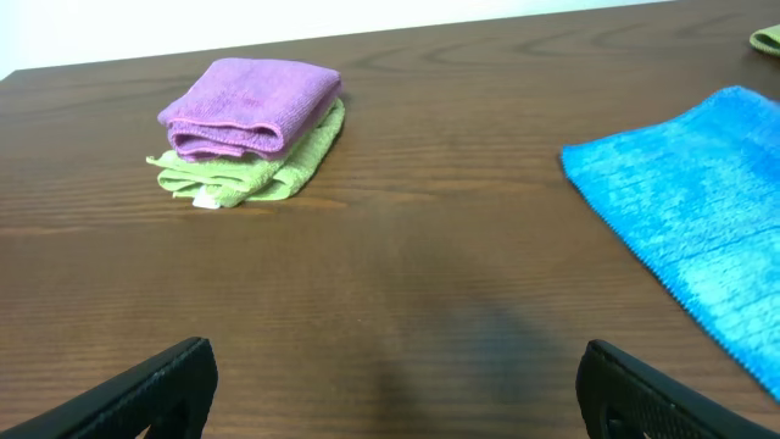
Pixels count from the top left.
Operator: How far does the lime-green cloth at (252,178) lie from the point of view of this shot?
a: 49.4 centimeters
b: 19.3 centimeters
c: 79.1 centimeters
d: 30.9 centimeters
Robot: d
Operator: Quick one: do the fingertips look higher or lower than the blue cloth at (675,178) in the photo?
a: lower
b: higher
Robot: a
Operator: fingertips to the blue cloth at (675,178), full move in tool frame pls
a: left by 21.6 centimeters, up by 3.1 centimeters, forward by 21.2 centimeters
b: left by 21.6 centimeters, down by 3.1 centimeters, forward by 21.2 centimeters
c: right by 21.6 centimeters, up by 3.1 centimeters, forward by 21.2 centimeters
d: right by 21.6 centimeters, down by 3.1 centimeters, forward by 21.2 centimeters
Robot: d
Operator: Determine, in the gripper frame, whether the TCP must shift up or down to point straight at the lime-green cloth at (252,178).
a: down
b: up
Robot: a
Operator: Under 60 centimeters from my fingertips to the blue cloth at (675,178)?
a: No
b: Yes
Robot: b
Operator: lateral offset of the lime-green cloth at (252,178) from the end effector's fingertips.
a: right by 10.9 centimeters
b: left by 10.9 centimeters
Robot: b
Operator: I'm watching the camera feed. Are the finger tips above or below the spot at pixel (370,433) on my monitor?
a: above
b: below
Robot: a
